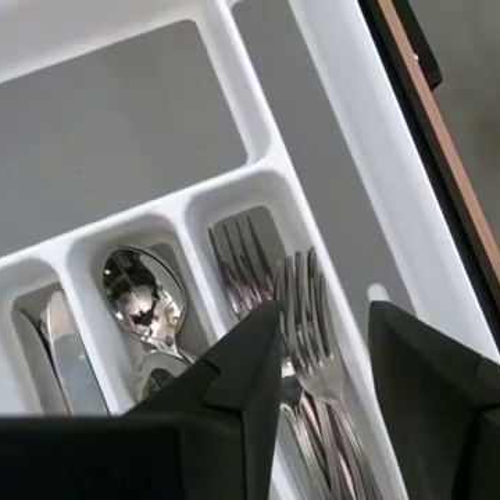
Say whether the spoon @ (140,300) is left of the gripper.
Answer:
yes
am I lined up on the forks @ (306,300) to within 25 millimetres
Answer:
no
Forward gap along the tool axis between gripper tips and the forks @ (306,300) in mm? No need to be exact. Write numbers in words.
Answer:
one hundred twelve millimetres
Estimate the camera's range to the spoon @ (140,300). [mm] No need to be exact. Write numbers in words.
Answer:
two hundred thirty millimetres
